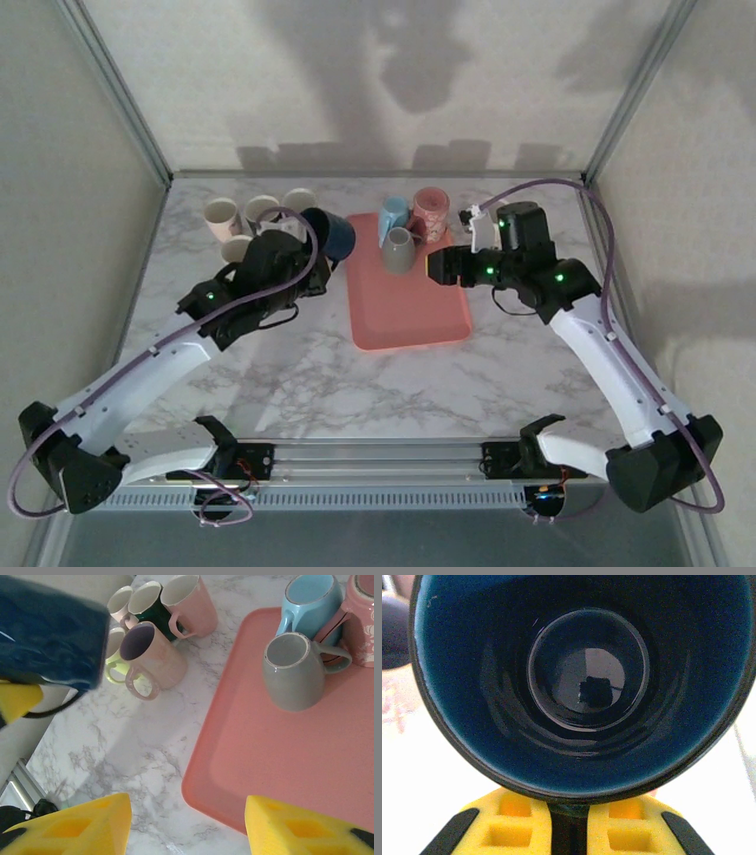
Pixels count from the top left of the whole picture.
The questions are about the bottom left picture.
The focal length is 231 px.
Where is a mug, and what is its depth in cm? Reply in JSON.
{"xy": [52, 632], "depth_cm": 17.6}
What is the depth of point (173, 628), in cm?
41.7
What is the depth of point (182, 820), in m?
0.373
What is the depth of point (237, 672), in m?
0.419
